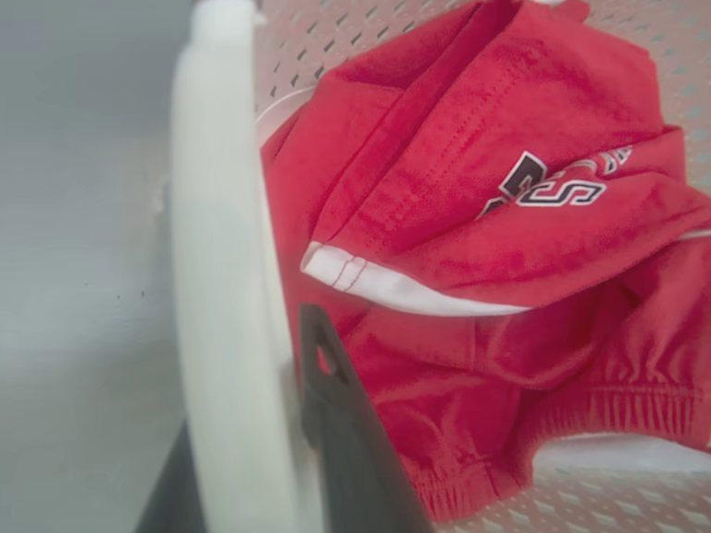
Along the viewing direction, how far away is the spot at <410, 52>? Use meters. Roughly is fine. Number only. 0.18
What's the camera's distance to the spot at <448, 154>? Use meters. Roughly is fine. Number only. 0.16
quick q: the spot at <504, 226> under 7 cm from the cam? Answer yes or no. No.
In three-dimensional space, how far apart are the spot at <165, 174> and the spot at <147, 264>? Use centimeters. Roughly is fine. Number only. 4
